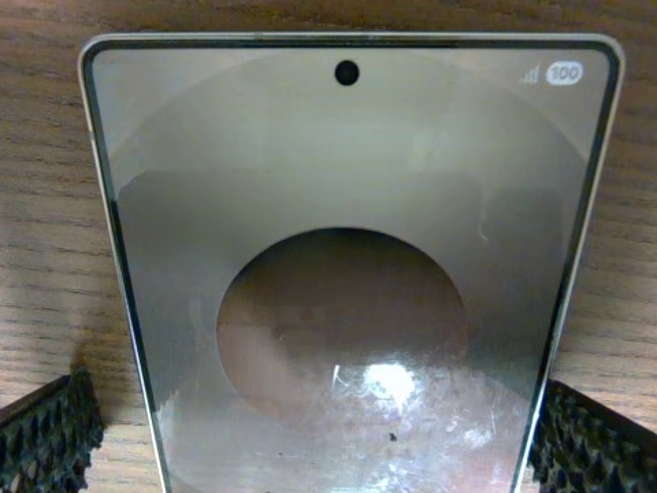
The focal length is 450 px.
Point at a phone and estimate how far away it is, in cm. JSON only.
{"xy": [348, 173], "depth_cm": 7.0}
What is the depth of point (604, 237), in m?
0.084
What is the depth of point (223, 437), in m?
0.091
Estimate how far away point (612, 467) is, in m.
0.070
